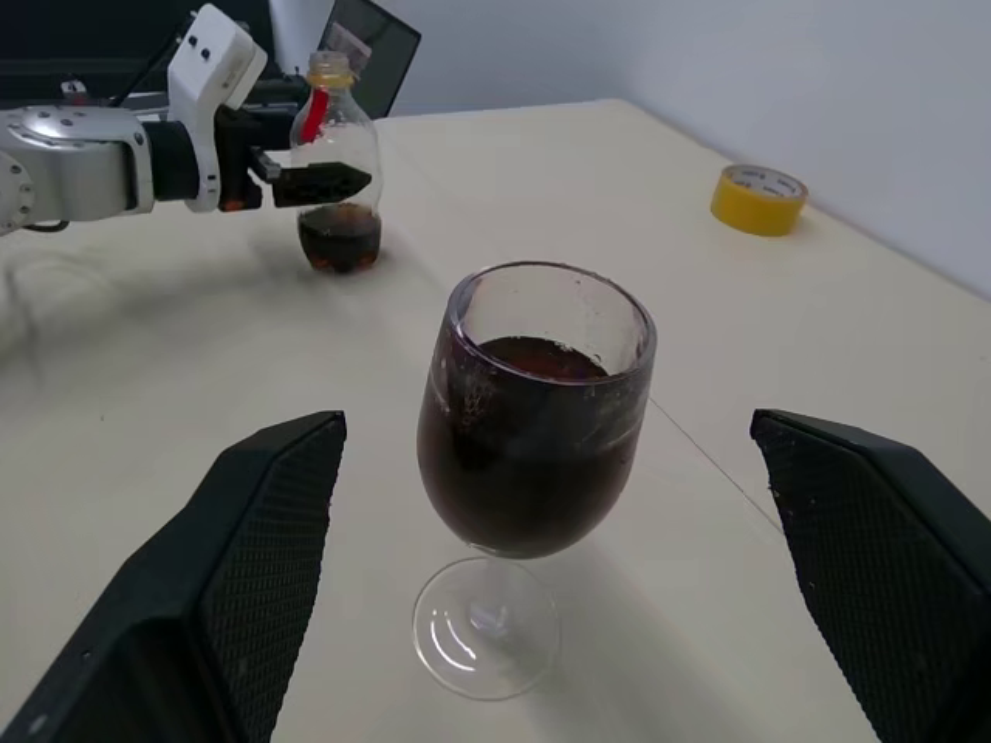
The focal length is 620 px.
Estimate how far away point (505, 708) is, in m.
0.24
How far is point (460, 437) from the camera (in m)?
0.17
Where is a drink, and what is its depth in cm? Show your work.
Position in the image: (338, 232)
Endpoints: (299, 237), (380, 237)
Size in the image = 380 − 299 = 81 px
True size ≈ 5.9 cm
Depth = focal length × true size ÷ size in the image = 620 × 5.9 ÷ 81 = 45.2 cm
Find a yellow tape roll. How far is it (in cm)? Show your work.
Position in the image: (759, 200)
Endpoints: (718, 187), (798, 214)
Size in the image = √((798 − 718)² + (214 − 187)²) = 84 px
True size ≈ 8.3 cm
Depth = focal length × true size ÷ size in the image = 620 × 8.3 ÷ 84 = 61.3 cm
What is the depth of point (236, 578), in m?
0.06
